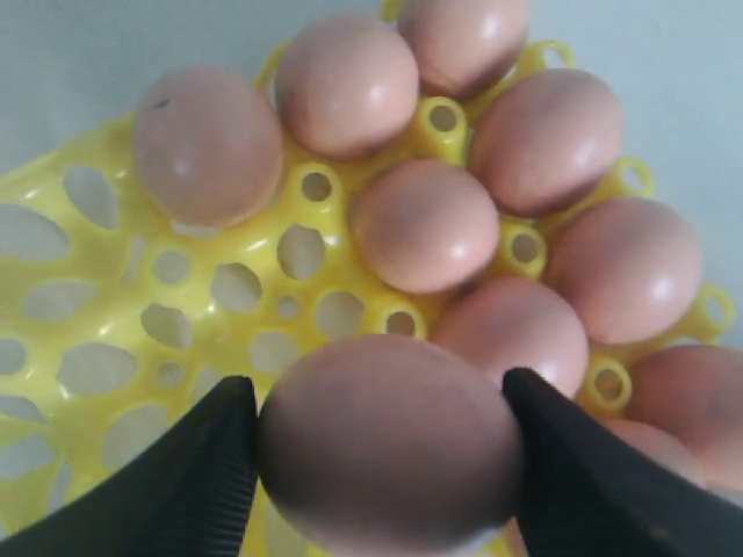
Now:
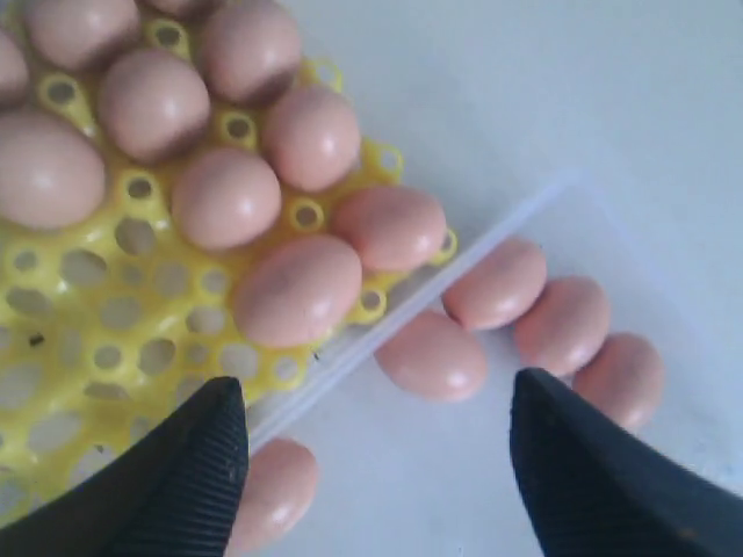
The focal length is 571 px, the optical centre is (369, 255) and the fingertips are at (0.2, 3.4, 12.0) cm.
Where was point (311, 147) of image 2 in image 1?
[638, 290]
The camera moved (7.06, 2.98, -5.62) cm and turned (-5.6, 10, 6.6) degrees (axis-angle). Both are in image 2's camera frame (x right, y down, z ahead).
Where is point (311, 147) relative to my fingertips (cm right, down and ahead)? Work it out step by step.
In image 1: (638, 290)
Lens distortion: small
Without the rotation = (638, 290) rotated by (5.6, -10, -6.6) degrees = (524, 210)
Shift in x = 524 - 311 = 213 px
Pixels from centre = 524 - 369 = 155 px
Depth = (focal length * move right - pixels from centre * move ahead) / shift = (571 * 7.06 - 155 * (-5.62)) / 213 = (4031.26 - (-871.1)) / 213 = 4902.36 / 213 = 23.0 cm
Right of the camera = (x - centre x) * depth / focal length = (311 - 369) * 23.0 / 571 = -2.3 cm
Down from the camera = (y - centre y) * depth / focal length = (147 - 255) * 23.0 / 571 = -4.4 cm
Offset = (right, down, depth) - fingertips = (-2.3, -4.4, 23.0) - (0.2, 3.4, 12.0) = (-2.5, -7.8, 11.0) cm
Is that point where the fingertips would close? no
